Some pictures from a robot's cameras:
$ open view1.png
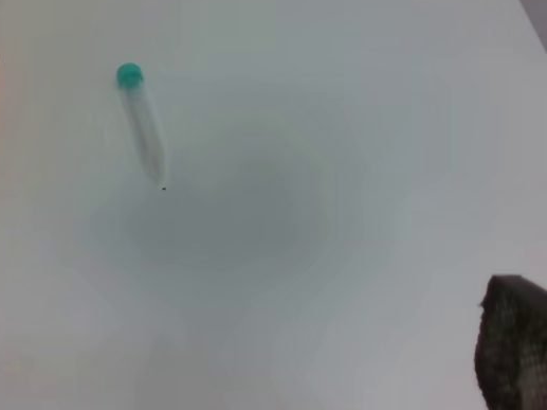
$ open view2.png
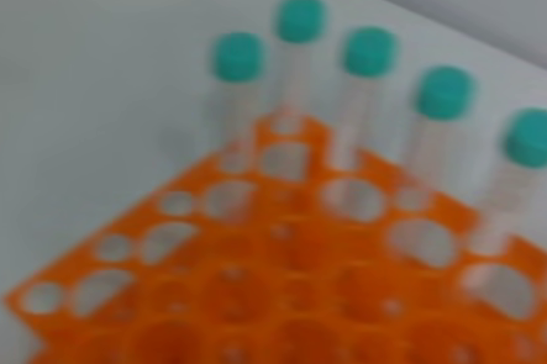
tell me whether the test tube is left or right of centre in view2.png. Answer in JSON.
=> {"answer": "right"}
